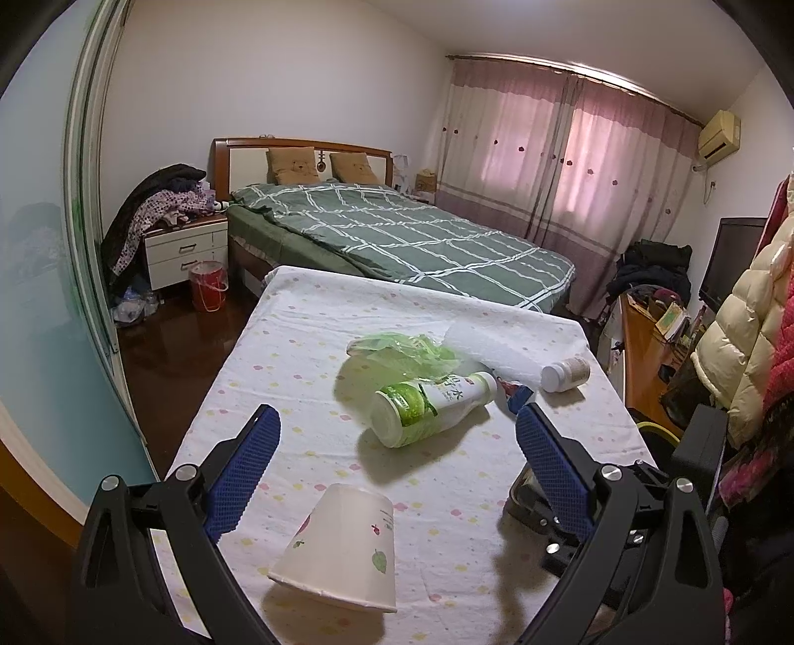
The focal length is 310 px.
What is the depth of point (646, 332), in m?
1.290
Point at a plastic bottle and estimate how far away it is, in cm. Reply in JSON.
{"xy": [412, 411], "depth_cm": 26.3}
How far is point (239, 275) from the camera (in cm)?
188.5
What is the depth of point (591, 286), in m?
2.598
